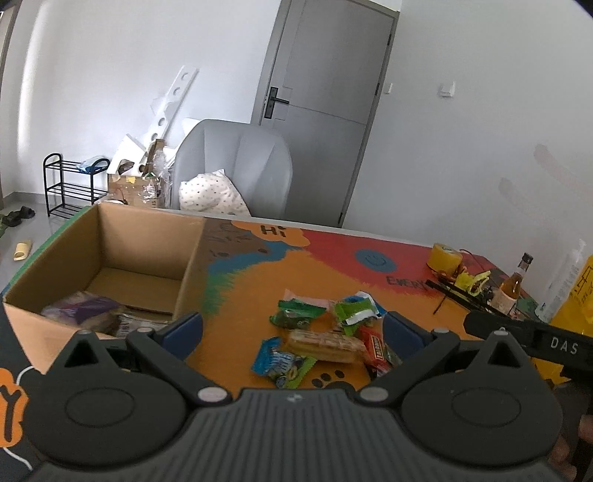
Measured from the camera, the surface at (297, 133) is 1.87 m away.
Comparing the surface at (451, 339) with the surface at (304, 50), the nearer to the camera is the surface at (451, 339).
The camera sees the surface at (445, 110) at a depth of 1.08 m.
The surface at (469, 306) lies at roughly 0.45 m from the camera.
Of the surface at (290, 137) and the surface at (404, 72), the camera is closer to the surface at (404, 72).
